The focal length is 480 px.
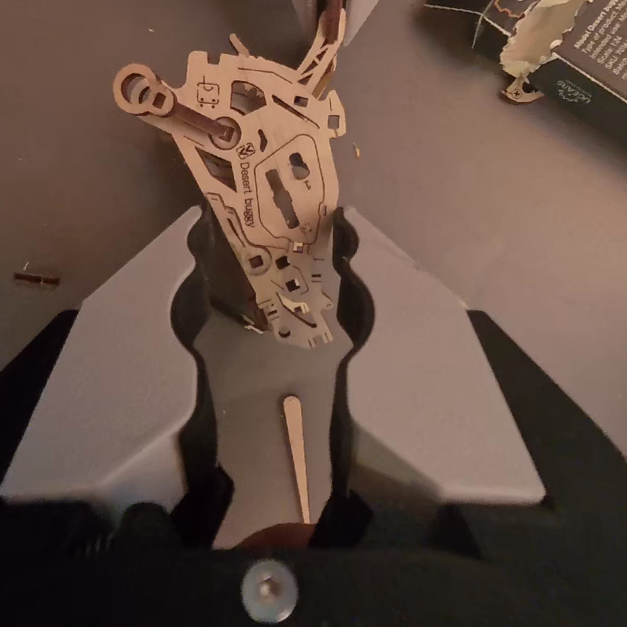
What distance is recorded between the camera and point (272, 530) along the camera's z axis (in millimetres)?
204

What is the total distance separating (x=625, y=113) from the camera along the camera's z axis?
164mm

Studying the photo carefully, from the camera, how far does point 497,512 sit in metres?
0.067

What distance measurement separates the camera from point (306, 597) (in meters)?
0.054

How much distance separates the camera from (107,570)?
0.053 metres

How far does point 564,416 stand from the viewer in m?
0.079
